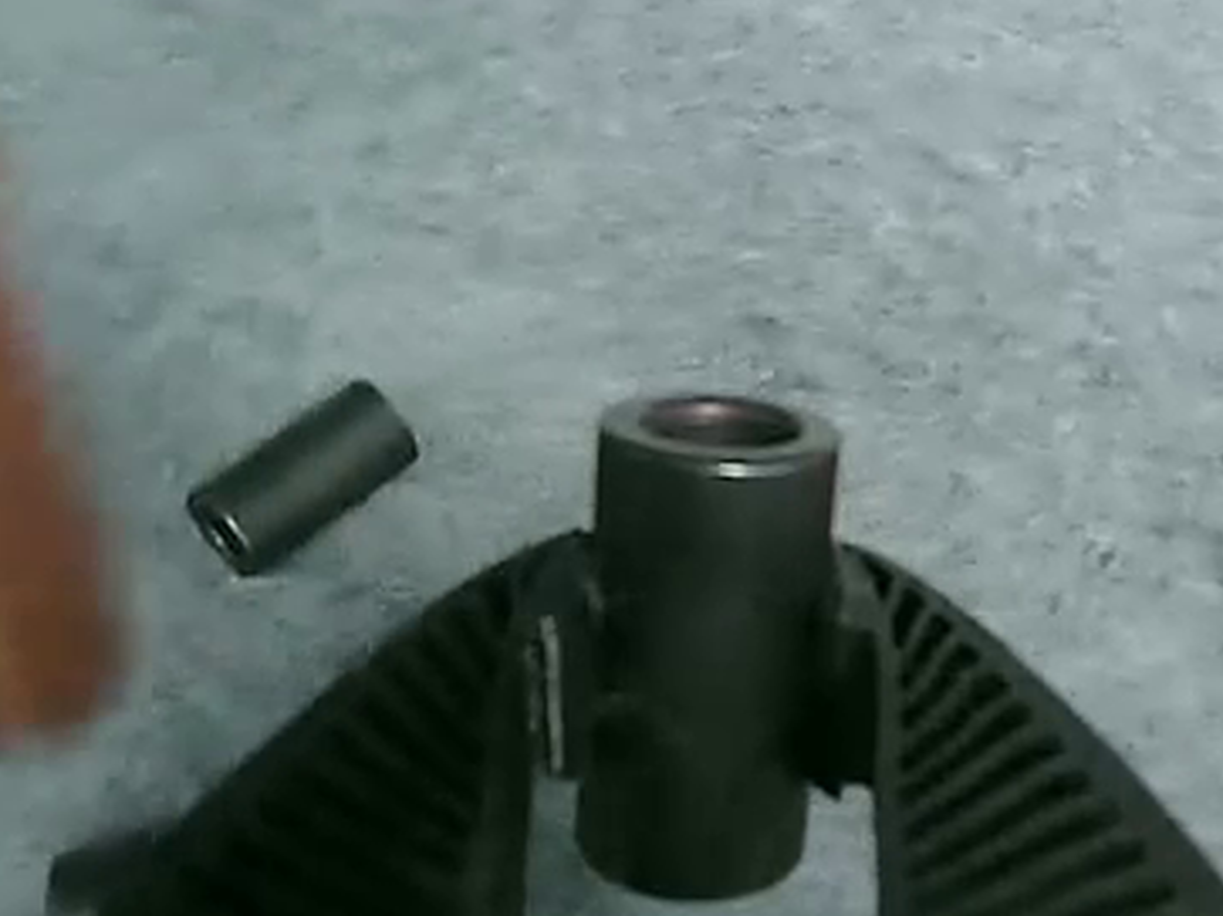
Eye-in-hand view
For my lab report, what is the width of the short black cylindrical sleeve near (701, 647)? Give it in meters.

0.019

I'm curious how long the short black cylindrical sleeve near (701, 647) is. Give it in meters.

0.040

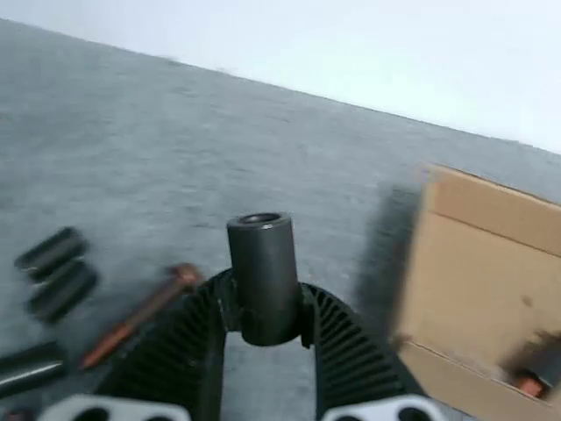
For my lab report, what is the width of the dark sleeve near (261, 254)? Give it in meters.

0.017

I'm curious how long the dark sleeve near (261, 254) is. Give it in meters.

0.038

